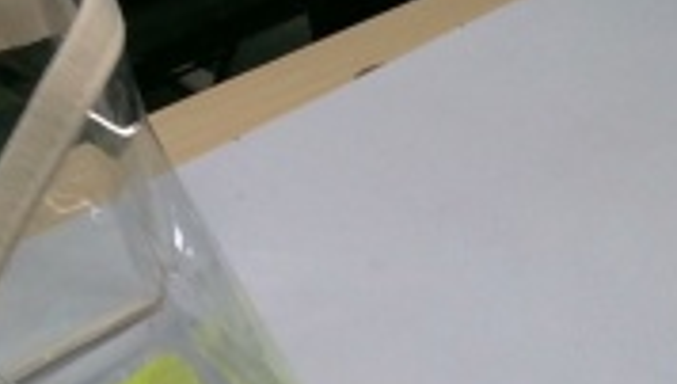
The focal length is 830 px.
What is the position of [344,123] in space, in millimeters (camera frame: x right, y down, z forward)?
(2, -40, 505)

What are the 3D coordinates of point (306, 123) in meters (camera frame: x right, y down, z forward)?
(-0.021, -0.041, 0.505)

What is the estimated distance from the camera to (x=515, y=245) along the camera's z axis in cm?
40.7

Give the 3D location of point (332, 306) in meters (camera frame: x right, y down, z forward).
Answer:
(-0.003, 0.052, 0.370)

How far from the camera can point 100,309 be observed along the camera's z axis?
0.365 meters

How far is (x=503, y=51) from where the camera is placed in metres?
0.577

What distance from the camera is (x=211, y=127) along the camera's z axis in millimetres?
538

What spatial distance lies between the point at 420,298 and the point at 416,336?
2.5 cm

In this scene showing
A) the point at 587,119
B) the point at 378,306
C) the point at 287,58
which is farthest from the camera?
the point at 287,58

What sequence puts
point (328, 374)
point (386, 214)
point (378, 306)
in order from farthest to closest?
point (386, 214) → point (378, 306) → point (328, 374)

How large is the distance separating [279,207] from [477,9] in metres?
0.329

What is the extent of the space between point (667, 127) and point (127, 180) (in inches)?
12.10

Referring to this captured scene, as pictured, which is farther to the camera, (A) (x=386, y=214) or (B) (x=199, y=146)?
(B) (x=199, y=146)

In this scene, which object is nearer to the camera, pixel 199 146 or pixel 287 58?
pixel 199 146

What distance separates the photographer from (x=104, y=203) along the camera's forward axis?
43.9 centimetres

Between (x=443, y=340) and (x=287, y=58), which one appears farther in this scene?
(x=287, y=58)

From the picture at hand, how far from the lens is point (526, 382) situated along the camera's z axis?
1.094 ft

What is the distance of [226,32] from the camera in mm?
1261

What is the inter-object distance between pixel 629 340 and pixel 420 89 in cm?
23.4

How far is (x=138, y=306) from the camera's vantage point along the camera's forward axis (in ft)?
1.202

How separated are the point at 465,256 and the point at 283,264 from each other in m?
0.087

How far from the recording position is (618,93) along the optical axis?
1.737 ft

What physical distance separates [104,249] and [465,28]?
1.049 feet
